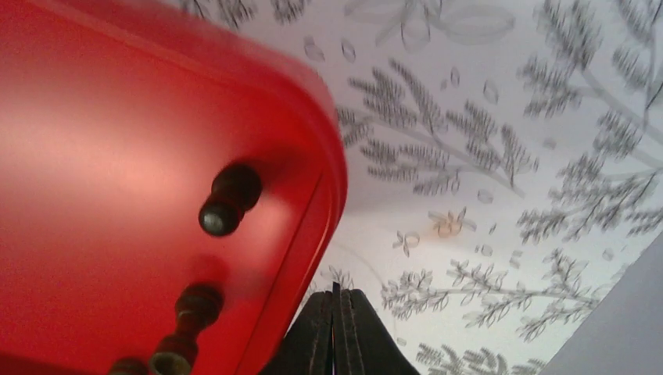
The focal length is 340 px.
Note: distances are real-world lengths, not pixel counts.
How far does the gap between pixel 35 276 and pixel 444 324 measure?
0.163 m

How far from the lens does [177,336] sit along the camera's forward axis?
11.0 cm

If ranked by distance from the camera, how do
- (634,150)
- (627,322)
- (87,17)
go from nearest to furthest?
(87,17)
(634,150)
(627,322)

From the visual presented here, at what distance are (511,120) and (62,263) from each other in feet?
0.547

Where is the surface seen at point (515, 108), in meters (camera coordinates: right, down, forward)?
(0.060, -0.027, 0.109)

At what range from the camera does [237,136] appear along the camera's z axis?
104mm

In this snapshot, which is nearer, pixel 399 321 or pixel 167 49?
pixel 167 49

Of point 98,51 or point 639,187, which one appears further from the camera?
point 639,187

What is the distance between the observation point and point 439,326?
14.5 cm

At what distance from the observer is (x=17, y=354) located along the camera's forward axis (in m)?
0.139

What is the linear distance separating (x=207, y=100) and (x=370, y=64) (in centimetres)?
5.0

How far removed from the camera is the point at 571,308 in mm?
144

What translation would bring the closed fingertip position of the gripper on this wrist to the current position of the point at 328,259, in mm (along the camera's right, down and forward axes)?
(-4, -7, 35)

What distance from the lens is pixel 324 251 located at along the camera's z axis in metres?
0.122

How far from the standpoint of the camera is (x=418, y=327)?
0.145 m

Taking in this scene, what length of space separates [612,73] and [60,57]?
16.6 centimetres

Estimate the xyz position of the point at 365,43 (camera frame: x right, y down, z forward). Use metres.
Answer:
(0.010, -0.044, 0.100)

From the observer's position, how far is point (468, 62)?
0.337 feet

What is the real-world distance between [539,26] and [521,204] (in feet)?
0.195

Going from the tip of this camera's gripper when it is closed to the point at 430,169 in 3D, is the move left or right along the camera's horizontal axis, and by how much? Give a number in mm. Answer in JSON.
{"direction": "right", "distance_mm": 32}

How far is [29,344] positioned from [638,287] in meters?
0.255

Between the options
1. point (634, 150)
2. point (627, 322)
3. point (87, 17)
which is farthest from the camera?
point (627, 322)

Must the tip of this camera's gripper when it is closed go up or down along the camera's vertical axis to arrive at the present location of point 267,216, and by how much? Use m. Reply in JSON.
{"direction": "up", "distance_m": 0.025}

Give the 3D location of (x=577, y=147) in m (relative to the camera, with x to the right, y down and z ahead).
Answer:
(0.084, -0.015, 0.114)

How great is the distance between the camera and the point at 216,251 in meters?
0.121

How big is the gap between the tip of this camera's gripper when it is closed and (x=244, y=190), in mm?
45

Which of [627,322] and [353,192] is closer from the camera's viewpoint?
[353,192]
